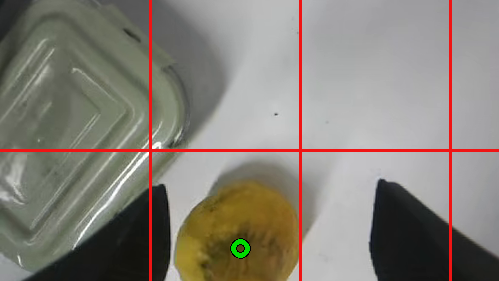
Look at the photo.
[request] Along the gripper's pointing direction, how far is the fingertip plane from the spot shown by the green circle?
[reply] approximately 2.4 in
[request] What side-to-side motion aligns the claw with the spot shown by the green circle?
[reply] left 0.5 in
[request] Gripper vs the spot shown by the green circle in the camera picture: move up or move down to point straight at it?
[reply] down
